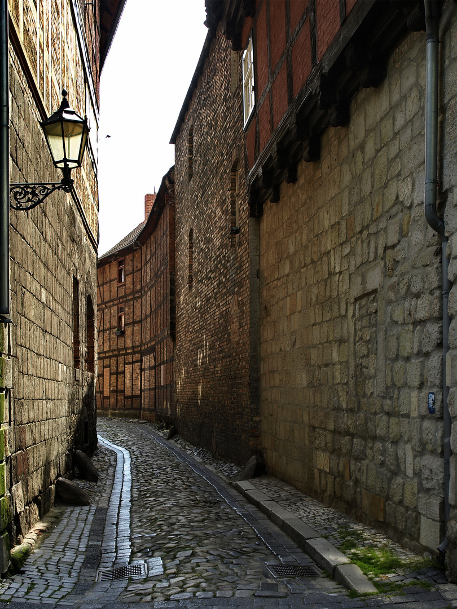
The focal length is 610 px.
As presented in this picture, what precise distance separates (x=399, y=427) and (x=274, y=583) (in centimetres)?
143

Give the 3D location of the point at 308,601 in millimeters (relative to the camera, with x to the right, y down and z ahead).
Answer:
(491, 1819, 3742)

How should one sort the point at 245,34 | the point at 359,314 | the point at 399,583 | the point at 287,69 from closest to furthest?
1. the point at 399,583
2. the point at 359,314
3. the point at 287,69
4. the point at 245,34

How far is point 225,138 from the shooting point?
37.7 ft

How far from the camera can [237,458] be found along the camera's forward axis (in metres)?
9.73

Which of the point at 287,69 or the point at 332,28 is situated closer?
the point at 332,28

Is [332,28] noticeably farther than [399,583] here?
Yes

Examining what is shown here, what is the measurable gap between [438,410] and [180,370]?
41.0ft

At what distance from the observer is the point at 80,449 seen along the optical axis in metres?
9.81

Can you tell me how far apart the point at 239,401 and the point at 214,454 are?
2091 millimetres

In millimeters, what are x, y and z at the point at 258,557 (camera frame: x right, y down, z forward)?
(237, 1986, 4805)

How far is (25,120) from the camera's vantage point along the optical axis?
5699 mm

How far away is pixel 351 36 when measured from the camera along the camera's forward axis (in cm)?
511

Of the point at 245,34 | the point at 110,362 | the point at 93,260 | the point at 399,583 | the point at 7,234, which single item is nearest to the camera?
the point at 399,583

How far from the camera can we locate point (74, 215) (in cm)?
986

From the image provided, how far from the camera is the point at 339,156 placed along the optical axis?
19.9ft

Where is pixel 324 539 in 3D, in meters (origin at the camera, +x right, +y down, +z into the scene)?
(0.77, 1.87, 4.87)

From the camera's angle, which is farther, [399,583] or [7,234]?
[7,234]

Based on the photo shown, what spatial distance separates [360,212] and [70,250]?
517 cm

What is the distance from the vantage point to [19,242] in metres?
5.39

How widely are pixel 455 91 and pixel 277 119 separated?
4.22 m

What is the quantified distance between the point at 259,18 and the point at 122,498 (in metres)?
6.81

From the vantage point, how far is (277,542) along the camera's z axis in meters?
5.27
